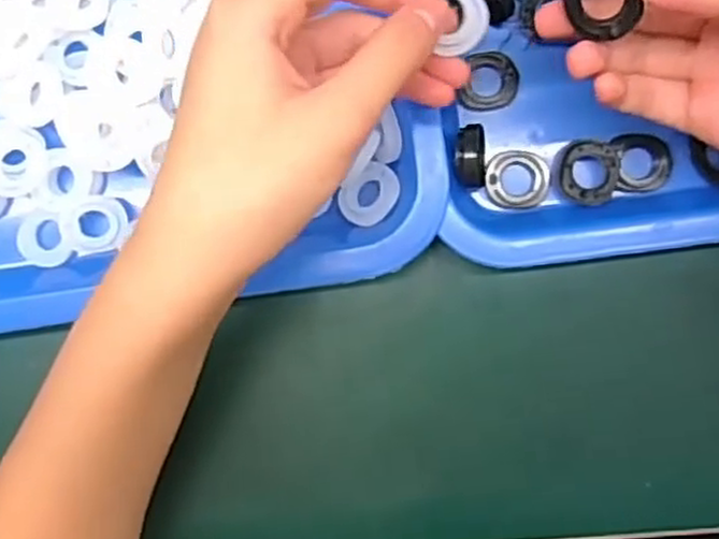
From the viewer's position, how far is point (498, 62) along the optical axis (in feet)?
1.066

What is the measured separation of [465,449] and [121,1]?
237 mm

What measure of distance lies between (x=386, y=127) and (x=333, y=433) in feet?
0.417

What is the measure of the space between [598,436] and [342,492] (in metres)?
0.107

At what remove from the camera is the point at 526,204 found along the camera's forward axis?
0.329 m

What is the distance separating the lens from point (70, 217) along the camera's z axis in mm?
338

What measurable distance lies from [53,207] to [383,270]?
0.145m

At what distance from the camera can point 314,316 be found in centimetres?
34.4

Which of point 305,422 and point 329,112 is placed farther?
point 305,422

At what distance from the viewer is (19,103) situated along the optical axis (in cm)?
33.5

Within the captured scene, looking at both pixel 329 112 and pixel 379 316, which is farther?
pixel 379 316

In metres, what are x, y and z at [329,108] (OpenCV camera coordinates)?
(-0.009, -0.048, 0.232)

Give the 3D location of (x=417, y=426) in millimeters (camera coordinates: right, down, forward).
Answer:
(24, 63, 334)

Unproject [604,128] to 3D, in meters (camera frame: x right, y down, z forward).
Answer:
(0.103, -0.060, 0.330)

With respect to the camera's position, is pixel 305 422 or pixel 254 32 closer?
pixel 254 32

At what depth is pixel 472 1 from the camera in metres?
0.260

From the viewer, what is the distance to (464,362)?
0.337 meters

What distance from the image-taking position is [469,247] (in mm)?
309

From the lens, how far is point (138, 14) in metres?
0.331

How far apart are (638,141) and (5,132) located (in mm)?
267

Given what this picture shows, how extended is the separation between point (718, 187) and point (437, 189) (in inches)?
4.64
